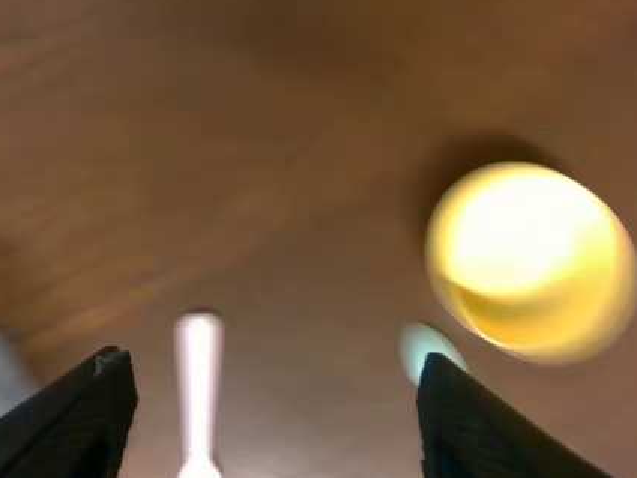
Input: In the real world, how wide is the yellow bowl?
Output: Roughly 15.5 cm
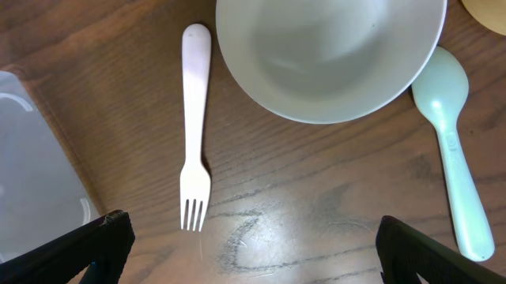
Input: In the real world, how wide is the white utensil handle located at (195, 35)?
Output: Roughly 1.8 cm
